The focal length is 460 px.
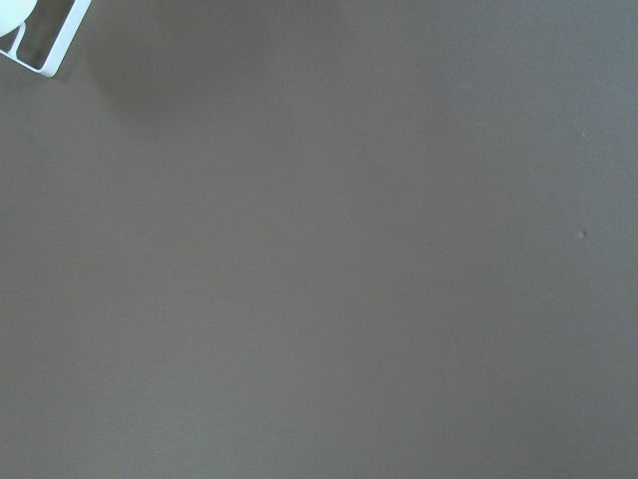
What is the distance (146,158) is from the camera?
1.086ft

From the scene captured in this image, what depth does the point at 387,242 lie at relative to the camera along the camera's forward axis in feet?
1.101

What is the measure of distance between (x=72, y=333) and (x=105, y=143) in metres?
0.142

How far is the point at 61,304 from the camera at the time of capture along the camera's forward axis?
34.0cm

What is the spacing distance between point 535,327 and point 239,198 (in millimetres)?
236

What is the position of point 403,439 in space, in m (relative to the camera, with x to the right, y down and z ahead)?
(0.063, 0.147, 0.347)

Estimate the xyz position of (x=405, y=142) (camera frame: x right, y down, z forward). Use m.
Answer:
(0.061, -0.071, 0.330)

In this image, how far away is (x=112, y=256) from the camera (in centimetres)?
33.7

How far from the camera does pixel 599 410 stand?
34.5 cm

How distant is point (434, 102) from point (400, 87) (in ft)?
0.086

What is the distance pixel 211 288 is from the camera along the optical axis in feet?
1.110

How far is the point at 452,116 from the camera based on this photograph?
328 mm

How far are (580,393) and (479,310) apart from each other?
0.099 meters

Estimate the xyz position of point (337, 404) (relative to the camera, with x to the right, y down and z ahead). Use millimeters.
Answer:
(13, 121, 345)

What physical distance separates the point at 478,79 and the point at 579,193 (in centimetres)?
10.9

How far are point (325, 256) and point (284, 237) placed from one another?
3.3cm

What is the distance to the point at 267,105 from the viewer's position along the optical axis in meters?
0.328

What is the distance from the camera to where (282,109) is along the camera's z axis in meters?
0.328

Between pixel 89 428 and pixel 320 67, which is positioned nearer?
pixel 320 67
